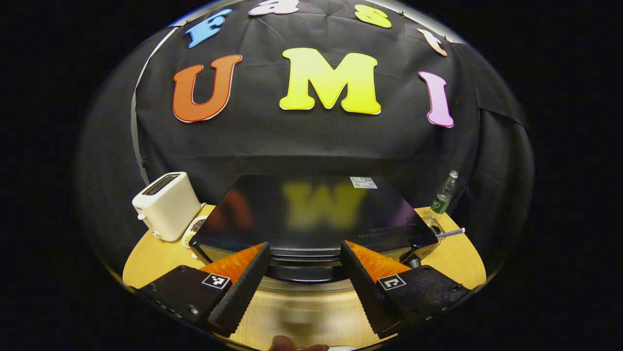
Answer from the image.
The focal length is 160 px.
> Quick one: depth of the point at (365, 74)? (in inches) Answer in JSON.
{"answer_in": 16.2}
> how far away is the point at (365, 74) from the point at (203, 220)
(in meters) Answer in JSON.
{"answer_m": 0.770}
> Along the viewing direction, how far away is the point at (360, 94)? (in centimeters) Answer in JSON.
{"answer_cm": 44.7}
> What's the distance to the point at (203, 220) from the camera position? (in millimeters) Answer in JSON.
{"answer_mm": 374}
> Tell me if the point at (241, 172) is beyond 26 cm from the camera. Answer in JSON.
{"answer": true}
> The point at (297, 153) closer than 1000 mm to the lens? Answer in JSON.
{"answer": true}
